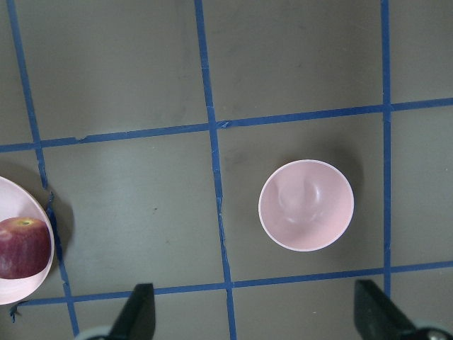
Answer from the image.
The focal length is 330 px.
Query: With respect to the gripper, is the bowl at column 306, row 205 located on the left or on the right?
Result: Right
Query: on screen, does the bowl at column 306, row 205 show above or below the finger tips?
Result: Above
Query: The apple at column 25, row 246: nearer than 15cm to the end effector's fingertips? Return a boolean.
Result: False
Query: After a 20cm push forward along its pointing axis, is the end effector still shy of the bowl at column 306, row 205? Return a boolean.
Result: True
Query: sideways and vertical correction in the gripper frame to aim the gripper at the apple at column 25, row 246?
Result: Left by 26.7cm; down by 6.2cm
